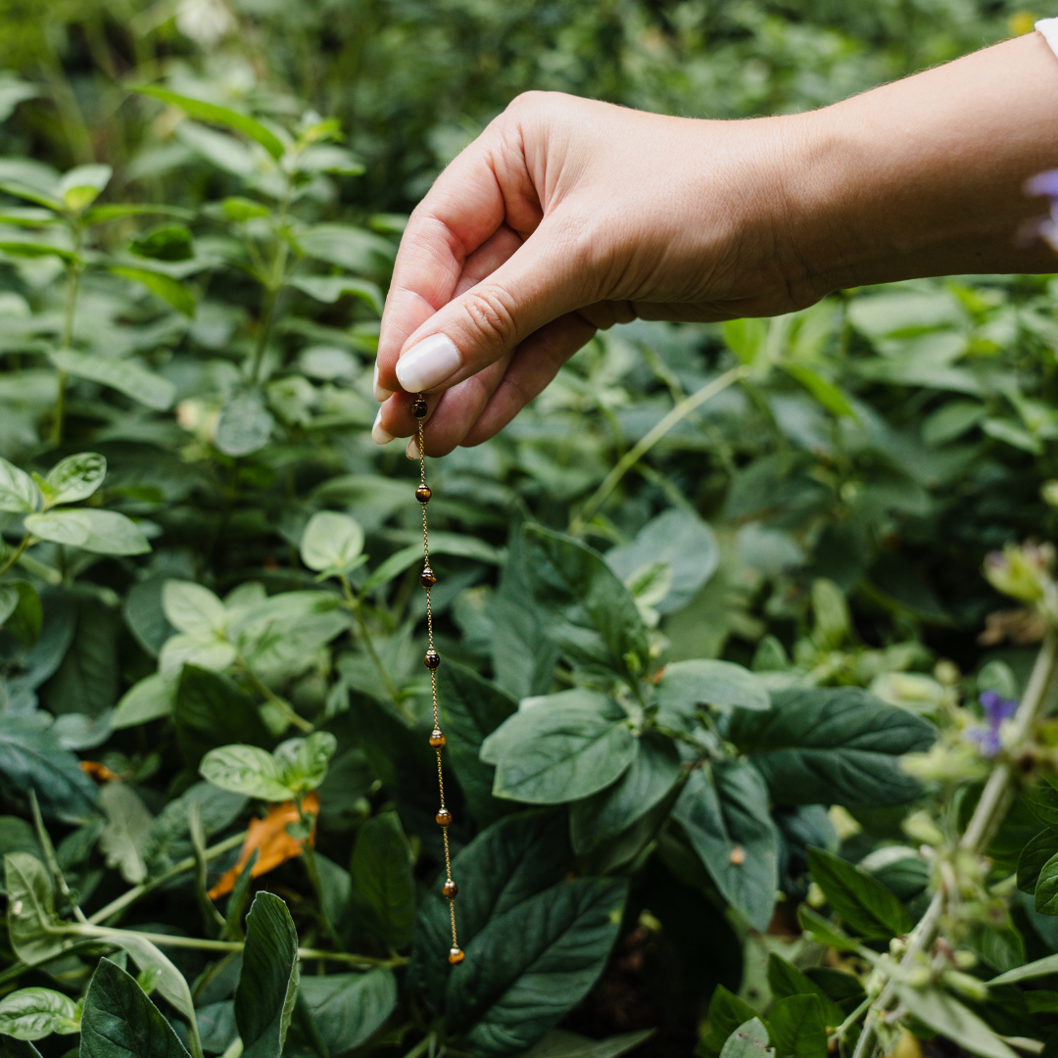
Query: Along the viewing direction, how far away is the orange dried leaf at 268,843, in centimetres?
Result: The camera sees the orange dried leaf at 268,843 at a depth of 33.0 cm.
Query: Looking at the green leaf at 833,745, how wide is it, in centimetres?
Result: The real width of the green leaf at 833,745 is roughly 3.2 cm.
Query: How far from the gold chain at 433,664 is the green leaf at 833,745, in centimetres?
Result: The real-world distance between the green leaf at 833,745 and the gold chain at 433,664 is approximately 11.2 cm.
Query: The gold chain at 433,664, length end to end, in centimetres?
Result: End to end, the gold chain at 433,664 spans about 15.8 cm.
